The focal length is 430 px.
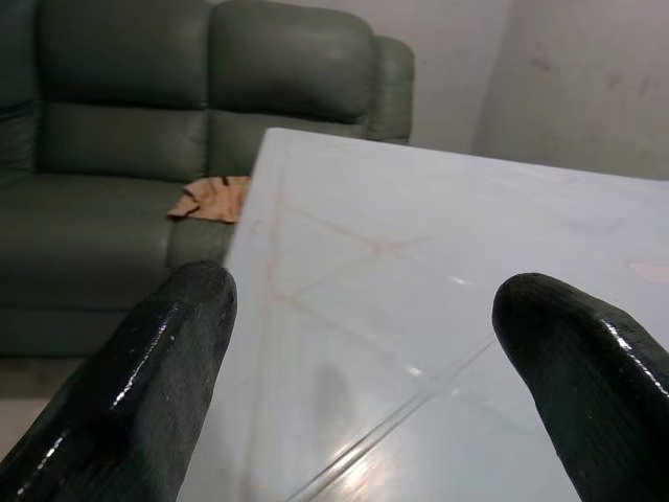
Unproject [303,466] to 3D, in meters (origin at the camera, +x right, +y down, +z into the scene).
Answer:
(-0.015, 0.091, 0.177)

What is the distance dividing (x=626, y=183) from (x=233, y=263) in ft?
2.376

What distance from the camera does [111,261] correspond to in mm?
861

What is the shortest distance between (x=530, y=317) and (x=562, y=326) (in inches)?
0.42

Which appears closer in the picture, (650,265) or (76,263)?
(650,265)

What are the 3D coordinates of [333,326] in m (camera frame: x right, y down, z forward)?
(-0.003, 0.048, 0.262)

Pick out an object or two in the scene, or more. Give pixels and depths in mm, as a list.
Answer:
- brown cloth [208,199]: 1011 mm

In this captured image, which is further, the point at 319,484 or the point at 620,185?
the point at 620,185

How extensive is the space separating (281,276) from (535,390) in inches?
9.12

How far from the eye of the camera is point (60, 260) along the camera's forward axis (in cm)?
84.7

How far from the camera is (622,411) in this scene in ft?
0.206

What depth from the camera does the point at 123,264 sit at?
0.865 meters

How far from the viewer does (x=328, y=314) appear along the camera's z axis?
27.2 centimetres

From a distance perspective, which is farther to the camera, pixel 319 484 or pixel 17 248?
pixel 17 248

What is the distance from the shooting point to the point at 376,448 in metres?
0.190

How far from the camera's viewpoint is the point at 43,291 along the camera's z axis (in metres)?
0.872

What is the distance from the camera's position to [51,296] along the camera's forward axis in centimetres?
88.4

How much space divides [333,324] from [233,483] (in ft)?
0.377
